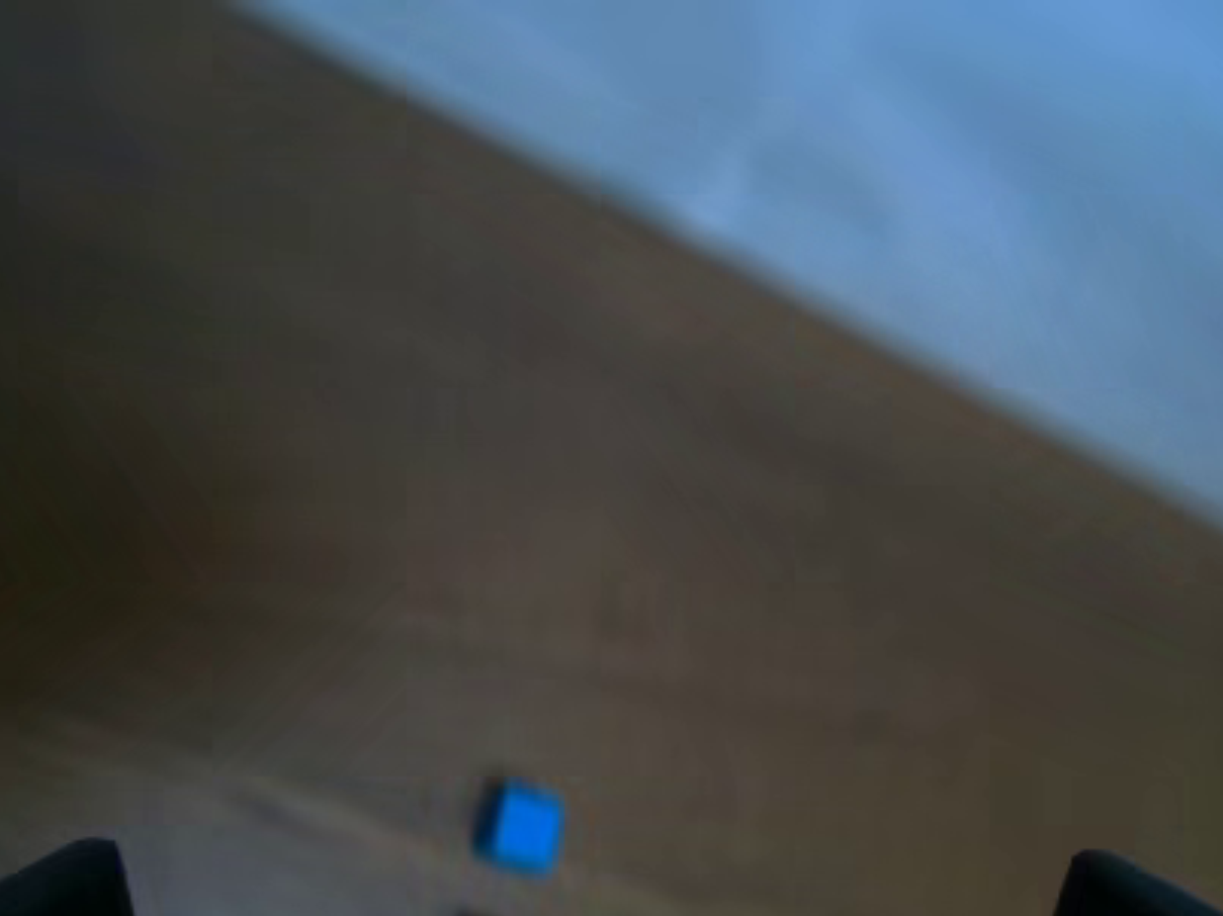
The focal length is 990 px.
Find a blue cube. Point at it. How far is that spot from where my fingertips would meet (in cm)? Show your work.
Where the fingertips would meet: at (581, 912), depth ~ 9.6 cm
Blue cube: at (523, 814), depth ~ 41.7 cm
Forward = object depth - fingertip depth = 41.7 - 9.6 = 32.1 cm
Right of the fingertips ~ -2.4 cm
Down from the fingertips ~ 7.7 cm
Distance = sqrt(forward**2 + right**2 + down**2) = sqrt(32.1**2 + (-2.4)**2 + 7.7**2) = 33.1 cm
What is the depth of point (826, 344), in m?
0.648
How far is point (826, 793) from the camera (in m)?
0.525
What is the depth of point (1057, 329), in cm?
61.7
